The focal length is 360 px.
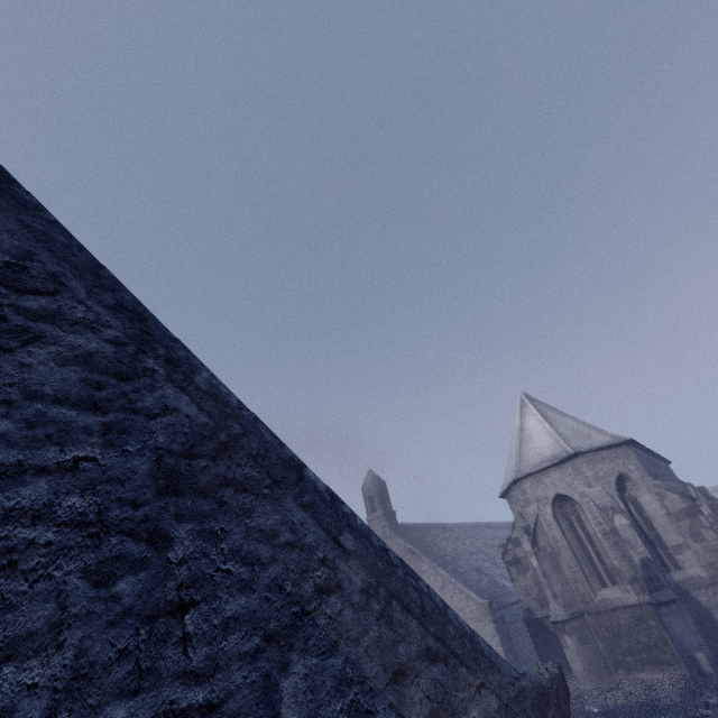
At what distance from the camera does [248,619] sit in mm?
1480

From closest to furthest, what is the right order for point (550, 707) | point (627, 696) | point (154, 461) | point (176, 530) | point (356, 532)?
point (176, 530), point (154, 461), point (356, 532), point (550, 707), point (627, 696)

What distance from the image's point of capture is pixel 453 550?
84.9 ft

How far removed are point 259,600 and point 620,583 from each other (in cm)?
1731

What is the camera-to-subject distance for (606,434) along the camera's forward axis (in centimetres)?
1655

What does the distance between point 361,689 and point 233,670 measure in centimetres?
62

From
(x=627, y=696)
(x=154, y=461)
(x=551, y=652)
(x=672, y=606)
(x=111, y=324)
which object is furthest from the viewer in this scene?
(x=551, y=652)

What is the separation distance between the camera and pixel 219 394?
6.81 ft

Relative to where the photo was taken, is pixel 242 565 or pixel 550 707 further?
pixel 550 707

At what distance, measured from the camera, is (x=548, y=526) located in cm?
1532

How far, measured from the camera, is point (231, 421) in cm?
196

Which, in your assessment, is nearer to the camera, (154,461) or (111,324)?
(154,461)

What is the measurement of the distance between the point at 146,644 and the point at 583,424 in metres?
20.1

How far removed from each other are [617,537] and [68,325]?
17363mm

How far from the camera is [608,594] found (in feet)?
44.6

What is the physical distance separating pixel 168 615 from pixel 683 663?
1729cm

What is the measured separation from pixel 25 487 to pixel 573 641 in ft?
57.6

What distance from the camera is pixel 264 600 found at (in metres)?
1.56

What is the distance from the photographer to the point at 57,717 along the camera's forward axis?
3.42ft

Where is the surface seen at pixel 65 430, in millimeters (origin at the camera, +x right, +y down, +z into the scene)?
(-1193, 290, 1460)

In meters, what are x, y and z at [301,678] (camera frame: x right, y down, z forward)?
(-0.24, 1.31, 1.48)

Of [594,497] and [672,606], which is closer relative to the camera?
[672,606]

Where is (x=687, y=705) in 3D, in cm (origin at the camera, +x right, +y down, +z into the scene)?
(828, 874, 906)
